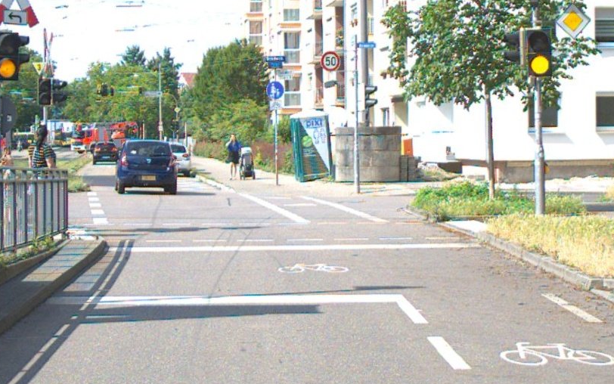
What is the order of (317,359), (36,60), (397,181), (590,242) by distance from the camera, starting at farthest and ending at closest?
(397,181), (36,60), (590,242), (317,359)

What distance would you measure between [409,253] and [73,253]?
427cm

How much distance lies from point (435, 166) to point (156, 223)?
970 inches

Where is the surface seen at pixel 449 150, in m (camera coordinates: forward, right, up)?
(48.89, 5.68, 1.57)

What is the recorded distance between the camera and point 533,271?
45.1 feet

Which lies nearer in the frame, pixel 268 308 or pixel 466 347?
pixel 466 347

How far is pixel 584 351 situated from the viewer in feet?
29.0

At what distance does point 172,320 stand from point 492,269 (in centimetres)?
488

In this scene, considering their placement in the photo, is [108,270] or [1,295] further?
[108,270]

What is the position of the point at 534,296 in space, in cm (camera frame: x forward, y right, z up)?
(1164, 215, -94)

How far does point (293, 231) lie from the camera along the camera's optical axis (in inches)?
770

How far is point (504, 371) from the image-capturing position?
26.2 ft

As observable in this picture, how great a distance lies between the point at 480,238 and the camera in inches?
703

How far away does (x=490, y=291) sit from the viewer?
12060mm

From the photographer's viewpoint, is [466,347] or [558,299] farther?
[558,299]

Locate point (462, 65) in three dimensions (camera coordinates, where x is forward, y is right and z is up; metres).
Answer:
(24.32, 3.09, 2.41)

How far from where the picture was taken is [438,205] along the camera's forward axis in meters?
22.4

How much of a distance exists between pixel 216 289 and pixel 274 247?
184 inches

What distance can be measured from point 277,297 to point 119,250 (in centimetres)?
533

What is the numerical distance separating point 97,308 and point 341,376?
3877 mm

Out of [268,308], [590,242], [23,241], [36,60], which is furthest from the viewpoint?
[36,60]

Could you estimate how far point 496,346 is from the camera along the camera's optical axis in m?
9.05

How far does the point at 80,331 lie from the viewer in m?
9.58
